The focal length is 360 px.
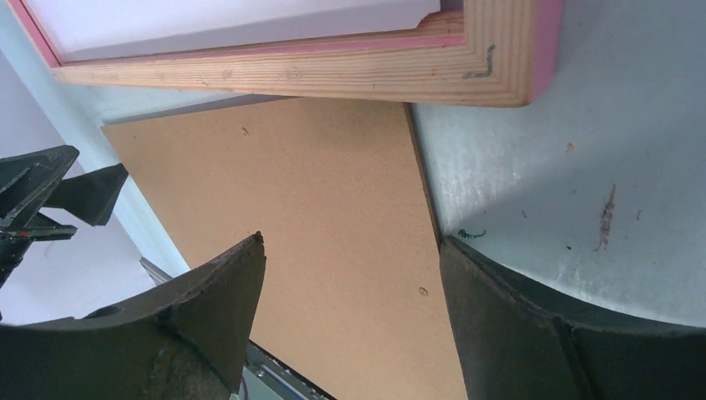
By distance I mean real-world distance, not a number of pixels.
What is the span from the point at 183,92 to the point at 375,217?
155 millimetres

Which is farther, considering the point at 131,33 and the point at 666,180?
the point at 131,33

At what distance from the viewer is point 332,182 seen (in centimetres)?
17.3

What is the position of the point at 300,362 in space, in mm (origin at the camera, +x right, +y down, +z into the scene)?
(-58, 170, 375)

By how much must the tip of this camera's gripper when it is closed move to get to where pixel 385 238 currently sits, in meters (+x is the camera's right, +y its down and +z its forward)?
(0.015, 0.001, 0.021)

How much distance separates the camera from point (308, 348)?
0.33m

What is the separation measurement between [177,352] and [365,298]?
0.15 metres

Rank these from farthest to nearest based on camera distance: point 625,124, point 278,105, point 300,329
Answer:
point 300,329, point 278,105, point 625,124

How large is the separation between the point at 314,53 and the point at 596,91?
0.267ft

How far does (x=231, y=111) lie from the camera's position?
198 mm

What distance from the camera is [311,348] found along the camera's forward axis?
32.7cm

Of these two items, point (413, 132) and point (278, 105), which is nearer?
point (413, 132)

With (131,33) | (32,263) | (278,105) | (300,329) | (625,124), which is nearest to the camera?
(625,124)

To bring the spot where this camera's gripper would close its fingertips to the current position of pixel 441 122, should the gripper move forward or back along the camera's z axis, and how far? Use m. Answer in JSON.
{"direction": "back", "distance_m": 0.028}

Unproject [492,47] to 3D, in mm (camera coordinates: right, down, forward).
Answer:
(31, -35, 82)

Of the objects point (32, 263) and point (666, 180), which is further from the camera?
point (32, 263)

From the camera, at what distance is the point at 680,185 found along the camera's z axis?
0.09 m

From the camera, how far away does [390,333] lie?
0.22 meters

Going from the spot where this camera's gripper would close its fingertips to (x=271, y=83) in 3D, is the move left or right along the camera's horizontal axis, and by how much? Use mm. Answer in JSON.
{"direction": "left", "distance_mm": 31}

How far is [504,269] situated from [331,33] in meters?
0.10

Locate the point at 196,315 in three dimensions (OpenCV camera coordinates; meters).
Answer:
(-0.037, 0.027, 0.083)

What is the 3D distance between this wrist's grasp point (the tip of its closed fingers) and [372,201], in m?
0.02

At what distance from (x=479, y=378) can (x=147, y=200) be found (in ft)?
1.43

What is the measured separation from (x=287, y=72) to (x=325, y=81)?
1.9cm

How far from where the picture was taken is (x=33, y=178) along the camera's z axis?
316mm

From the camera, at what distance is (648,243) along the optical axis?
0.10 meters

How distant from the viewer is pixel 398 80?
0.10m
